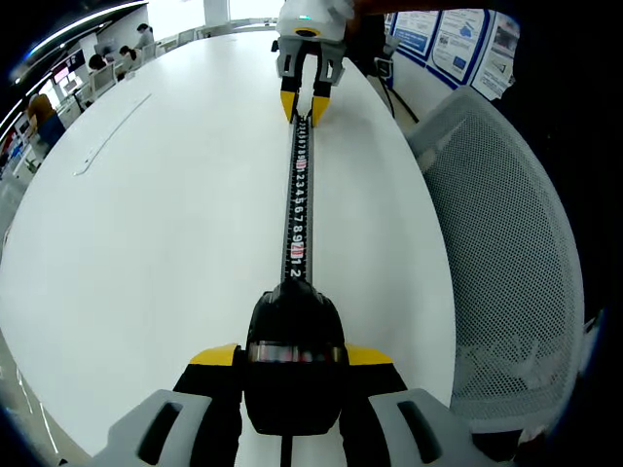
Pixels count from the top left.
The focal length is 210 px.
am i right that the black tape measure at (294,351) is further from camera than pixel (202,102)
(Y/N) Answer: N
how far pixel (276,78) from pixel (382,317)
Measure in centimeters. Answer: Just about 49.2 centimeters.
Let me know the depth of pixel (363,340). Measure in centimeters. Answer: About 15.4 centimeters from the camera.
